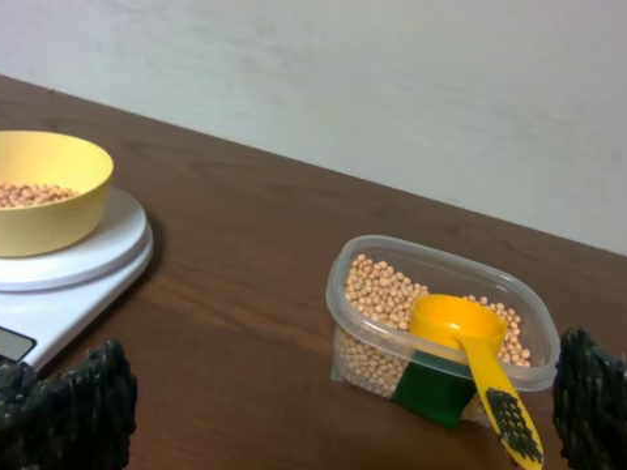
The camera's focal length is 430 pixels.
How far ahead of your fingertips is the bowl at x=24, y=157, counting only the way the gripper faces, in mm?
256 millimeters
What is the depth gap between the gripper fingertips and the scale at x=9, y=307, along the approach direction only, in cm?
15.2 centimeters
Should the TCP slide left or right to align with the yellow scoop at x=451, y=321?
Right
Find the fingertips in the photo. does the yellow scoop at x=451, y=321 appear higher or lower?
Higher
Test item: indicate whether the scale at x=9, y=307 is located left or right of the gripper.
Left
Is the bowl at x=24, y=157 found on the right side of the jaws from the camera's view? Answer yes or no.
No
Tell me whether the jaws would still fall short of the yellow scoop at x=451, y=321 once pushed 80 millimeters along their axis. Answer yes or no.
Yes
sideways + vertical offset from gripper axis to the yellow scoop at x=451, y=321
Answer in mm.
Right 81 millimeters and down 111 millimeters
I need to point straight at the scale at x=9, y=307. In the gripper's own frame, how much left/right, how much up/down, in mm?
Left 211 millimeters and down 85 millimeters
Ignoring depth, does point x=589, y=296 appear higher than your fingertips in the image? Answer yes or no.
Yes
